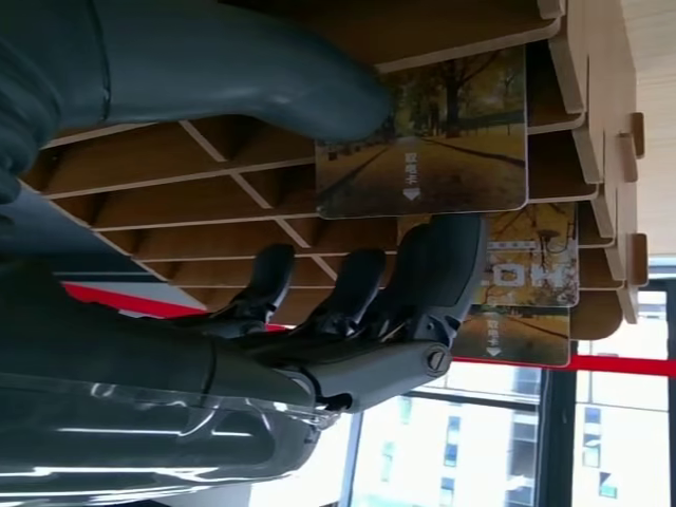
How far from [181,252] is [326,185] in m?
0.129

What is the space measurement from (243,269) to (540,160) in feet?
0.554

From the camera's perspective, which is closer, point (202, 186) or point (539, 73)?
point (539, 73)

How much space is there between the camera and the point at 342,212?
0.148 m

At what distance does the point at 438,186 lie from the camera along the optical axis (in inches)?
5.18

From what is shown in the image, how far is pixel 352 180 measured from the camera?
145mm

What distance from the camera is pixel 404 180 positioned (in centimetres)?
13.6

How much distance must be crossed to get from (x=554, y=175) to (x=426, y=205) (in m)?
0.043

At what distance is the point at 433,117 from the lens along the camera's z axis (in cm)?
13.2

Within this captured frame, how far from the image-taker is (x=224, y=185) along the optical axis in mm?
209

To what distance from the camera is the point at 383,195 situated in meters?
0.140

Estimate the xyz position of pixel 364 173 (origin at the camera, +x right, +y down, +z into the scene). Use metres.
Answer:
(0.009, -0.025, 0.142)

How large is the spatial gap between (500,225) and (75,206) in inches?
8.05

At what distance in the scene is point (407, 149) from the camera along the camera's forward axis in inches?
5.34

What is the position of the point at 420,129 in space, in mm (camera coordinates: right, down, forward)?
(25, -37, 134)

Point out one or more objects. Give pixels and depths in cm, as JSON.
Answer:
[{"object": "card", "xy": [425, 137], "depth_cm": 13.3}]
